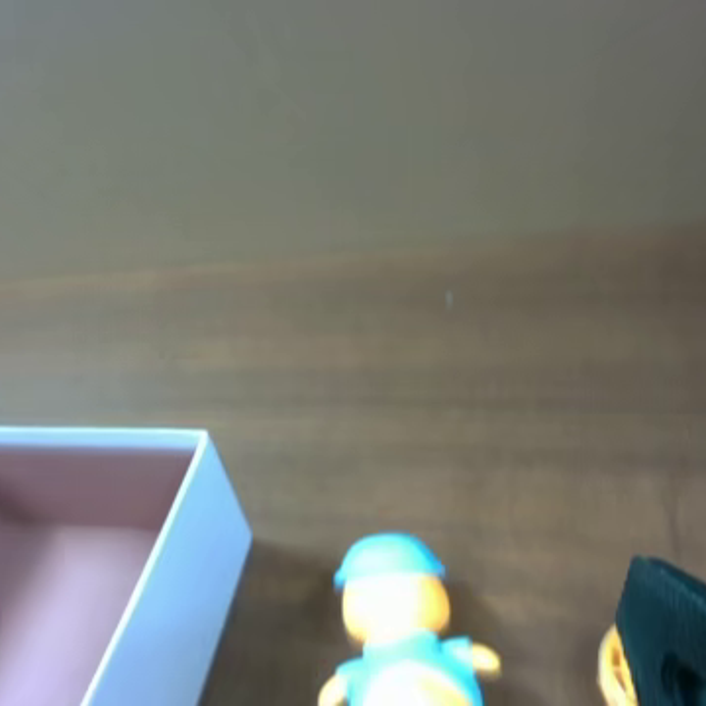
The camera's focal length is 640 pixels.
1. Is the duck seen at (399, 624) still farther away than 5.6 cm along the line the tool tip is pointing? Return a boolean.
true
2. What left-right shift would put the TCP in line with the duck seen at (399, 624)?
40 mm right
